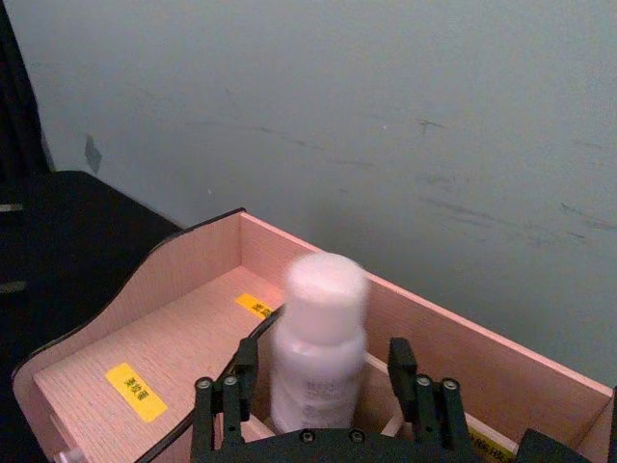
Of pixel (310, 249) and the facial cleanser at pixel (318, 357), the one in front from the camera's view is the facial cleanser at pixel (318, 357).
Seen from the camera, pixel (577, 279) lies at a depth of twenty-six centimetres.
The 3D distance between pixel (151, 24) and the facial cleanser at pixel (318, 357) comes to forty-six centimetres.
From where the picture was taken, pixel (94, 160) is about seventy centimetres away.
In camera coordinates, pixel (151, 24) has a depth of forty-five centimetres.
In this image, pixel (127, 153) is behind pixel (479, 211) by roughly thirty-two centimetres.
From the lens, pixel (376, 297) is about twenty-six centimetres away.
